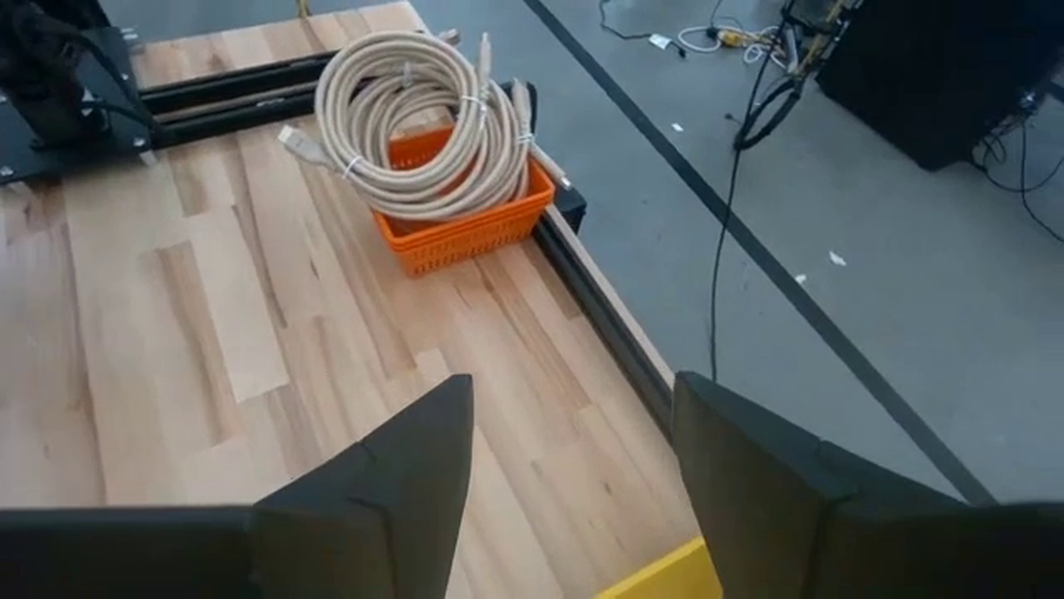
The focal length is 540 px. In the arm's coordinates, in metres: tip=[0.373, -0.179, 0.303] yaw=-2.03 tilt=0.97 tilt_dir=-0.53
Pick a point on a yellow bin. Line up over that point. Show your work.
Yellow bin: pixel (677, 576)
Spot straight below the gripper: (498, 592)
Error right in the picture ≈ 0.107 m
Error up in the picture ≈ 0.004 m
Picture right, in the arm's axes = (cos(yaw), sin(yaw)) = (cos(-2.03), sin(-2.03)) = (-0.443, -0.896)
Picture up, in the arm's axes = (-sin(yaw), cos(yaw)) = (0.896, -0.443)
Move = error right · picture right + error up · picture up = 0.107 · (-0.443, -0.896) + 0.004 · (0.896, -0.443) = (-0.044, -0.098) m
New position = tip + move = (0.373, -0.179) + (-0.044, -0.098) = (0.329, -0.277) m
Distance to move = √((-0.044)² + (-0.098)²) = 0.107 m
Lined up before the move (within 0.02 m)? 0.107 ≥ 0.02, so no
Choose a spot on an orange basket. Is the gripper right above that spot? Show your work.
Orange basket: pixel (429, 247)
Spot straight below the gripper: (498, 592)
Error right in the picture ≈ -0.069 m
Error up in the picture ≈ 0.254 m
Picture right, in the arm's axes = (cos(yaw), sin(yaw)) = (cos(-2.03), sin(-2.03)) = (-0.443, -0.896)
Picture up, in the arm's axes = (-sin(yaw), cos(yaw)) = (0.896, -0.443)
Move = error right · picture right + error up · picture up = -0.069 · (-0.443, -0.896) + 0.254 · (0.896, -0.443) = (0.258, -0.051) m
New position = tip + move = (0.373, -0.179) + (0.258, -0.051) = (0.631, -0.230) m
Distance to move = √(0.258² + (-0.051)²) = 0.263 m
Lined up (within 0.02 m)? 0.263 ≥ 0.02, so no
